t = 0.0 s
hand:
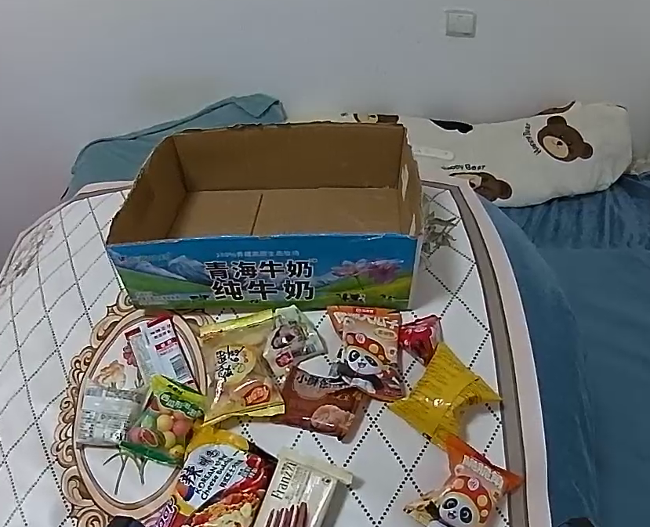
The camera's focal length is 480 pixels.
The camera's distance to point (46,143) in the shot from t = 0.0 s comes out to fifty-one inches.
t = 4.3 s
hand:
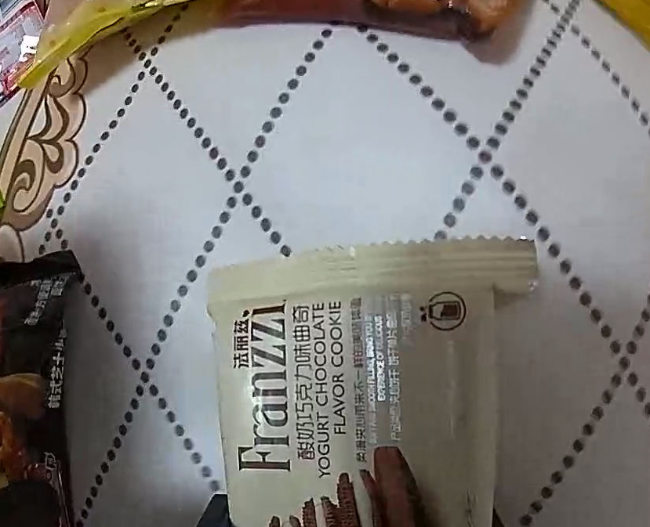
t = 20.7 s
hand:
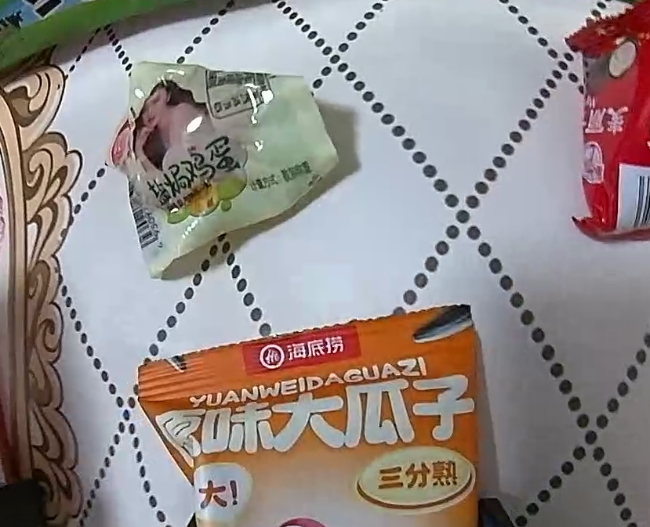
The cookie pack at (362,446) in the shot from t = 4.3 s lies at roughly three inches from the camera.
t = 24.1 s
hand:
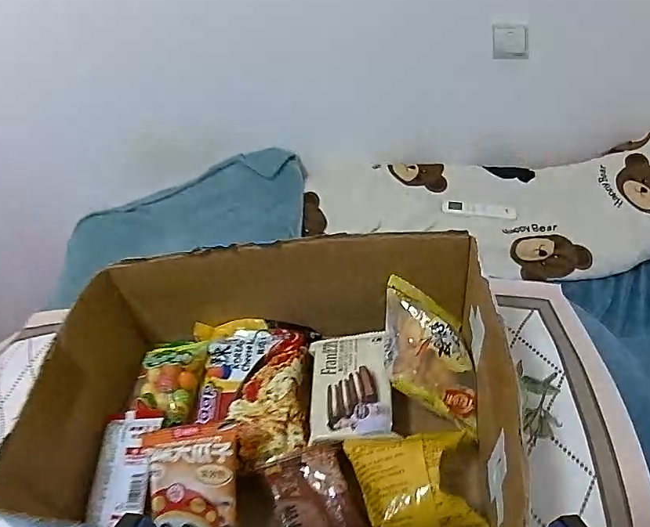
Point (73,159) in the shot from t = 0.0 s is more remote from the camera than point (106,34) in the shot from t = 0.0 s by eleven inches.
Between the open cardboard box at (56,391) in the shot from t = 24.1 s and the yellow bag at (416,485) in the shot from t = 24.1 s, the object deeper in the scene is the open cardboard box.
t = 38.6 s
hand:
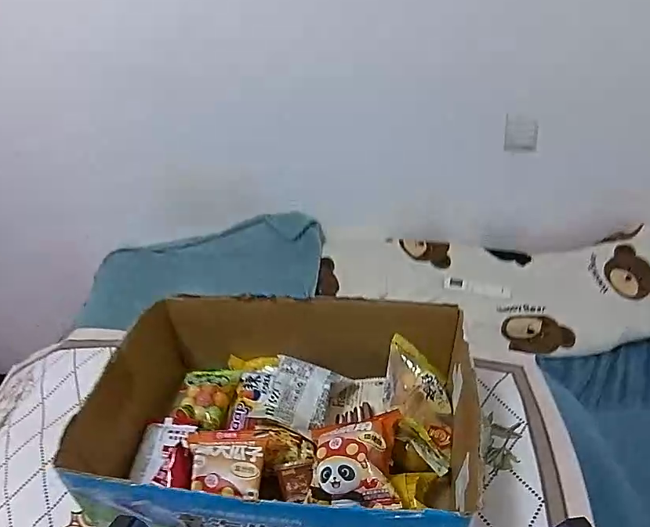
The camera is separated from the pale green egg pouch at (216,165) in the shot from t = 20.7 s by five inches.
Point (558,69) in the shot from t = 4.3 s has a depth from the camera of five inches.
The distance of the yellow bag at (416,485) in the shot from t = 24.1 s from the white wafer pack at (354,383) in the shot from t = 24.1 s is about four inches.
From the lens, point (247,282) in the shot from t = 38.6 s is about forty-seven inches away.
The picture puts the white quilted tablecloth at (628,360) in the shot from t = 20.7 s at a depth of four inches.
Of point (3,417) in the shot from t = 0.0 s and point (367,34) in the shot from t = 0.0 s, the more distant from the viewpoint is point (367,34) in the shot from t = 0.0 s.
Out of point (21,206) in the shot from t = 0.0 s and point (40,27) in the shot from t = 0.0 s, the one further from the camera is point (21,206) in the shot from t = 0.0 s.
